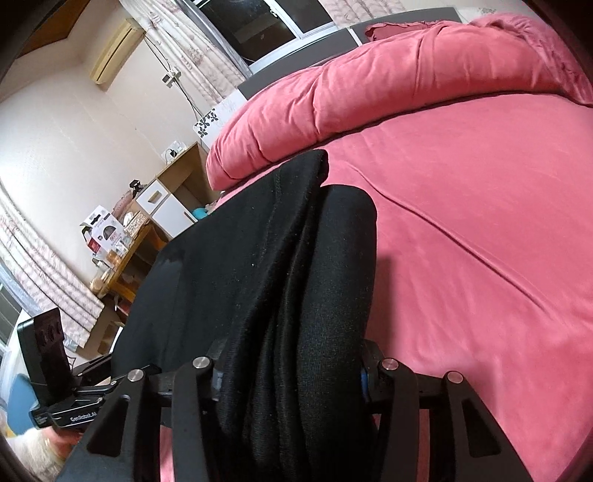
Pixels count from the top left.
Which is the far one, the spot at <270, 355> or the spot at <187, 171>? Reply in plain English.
The spot at <187, 171> is deeper.
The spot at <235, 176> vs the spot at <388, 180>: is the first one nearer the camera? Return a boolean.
false
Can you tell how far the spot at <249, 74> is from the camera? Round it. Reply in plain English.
Its depth is about 52 inches.
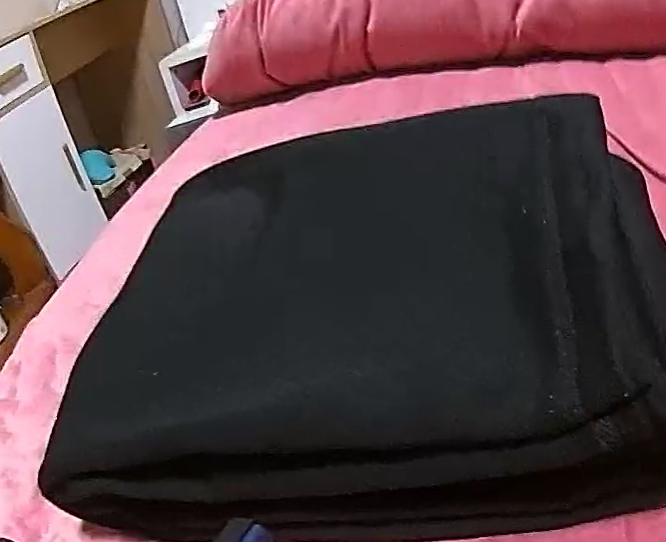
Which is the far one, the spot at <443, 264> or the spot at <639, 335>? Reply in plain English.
The spot at <443, 264> is deeper.
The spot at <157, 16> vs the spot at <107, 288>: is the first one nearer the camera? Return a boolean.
false
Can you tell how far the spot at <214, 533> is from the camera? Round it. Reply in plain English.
Its depth is about 10 inches.
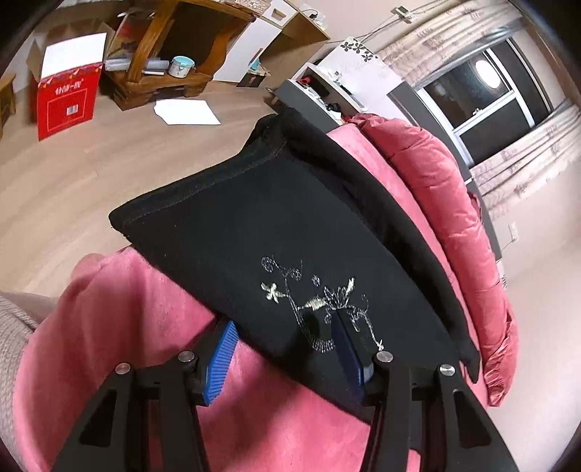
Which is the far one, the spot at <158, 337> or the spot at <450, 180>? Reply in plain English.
The spot at <450, 180> is deeper.
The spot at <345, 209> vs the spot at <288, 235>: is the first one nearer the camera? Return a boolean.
false
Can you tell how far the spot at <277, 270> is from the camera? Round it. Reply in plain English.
Its depth is about 6 inches.
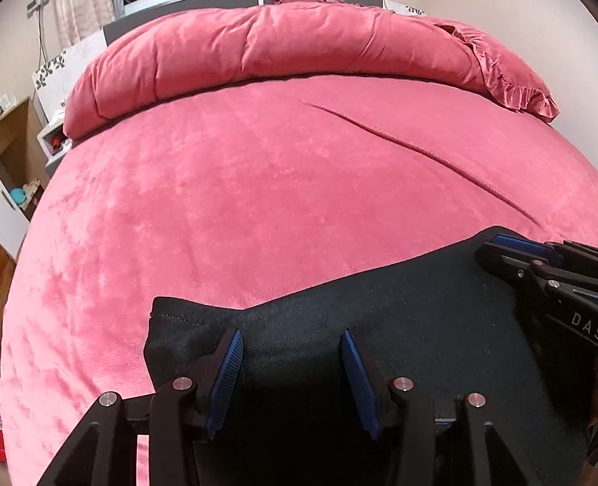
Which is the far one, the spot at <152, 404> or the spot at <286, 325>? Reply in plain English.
The spot at <286, 325> is deeper.
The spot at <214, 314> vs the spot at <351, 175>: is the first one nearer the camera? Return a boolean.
true
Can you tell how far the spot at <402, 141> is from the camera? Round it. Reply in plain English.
Its depth is about 11 inches.
